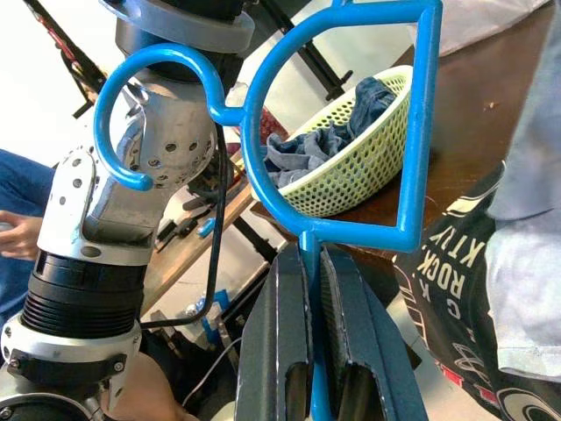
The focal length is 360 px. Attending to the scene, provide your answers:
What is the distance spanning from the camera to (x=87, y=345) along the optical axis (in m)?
0.193

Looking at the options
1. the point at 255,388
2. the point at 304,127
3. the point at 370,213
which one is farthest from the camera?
the point at 304,127

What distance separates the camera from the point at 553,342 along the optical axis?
213 millimetres

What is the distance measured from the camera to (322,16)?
106 millimetres

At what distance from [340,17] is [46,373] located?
0.717 feet

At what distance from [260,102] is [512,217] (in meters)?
0.224

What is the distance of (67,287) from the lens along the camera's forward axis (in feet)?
0.625

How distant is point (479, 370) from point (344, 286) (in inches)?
13.69

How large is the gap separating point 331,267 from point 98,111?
0.100 metres

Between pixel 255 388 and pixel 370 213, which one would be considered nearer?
pixel 255 388

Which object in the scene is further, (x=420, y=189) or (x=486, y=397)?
(x=486, y=397)

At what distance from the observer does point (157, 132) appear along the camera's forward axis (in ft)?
0.611

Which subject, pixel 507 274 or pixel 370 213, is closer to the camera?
pixel 507 274

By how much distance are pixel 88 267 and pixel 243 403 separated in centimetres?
16.7

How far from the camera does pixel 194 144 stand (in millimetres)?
205

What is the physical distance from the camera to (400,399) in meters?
0.061

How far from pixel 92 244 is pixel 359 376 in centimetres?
17.5

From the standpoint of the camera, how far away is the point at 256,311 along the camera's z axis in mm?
78

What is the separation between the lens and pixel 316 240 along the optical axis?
100 millimetres

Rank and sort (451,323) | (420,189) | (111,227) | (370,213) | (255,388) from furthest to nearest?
1. (370,213)
2. (451,323)
3. (111,227)
4. (420,189)
5. (255,388)

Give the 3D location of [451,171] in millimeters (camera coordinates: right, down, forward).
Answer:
(202, -35, 418)

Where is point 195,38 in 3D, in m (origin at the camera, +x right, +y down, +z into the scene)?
(-0.039, -0.074, 0.160)

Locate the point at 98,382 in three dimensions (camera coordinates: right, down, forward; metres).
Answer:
(-0.105, 0.105, 0.200)
